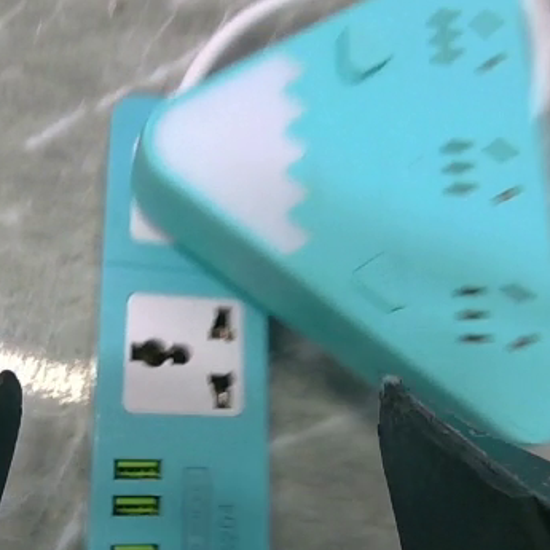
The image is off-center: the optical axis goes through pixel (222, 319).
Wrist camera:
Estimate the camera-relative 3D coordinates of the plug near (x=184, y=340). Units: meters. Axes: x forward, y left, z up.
(0.177, 0.011, -0.006)

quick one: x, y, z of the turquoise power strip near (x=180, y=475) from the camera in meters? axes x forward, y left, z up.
(0.169, 0.011, -0.042)

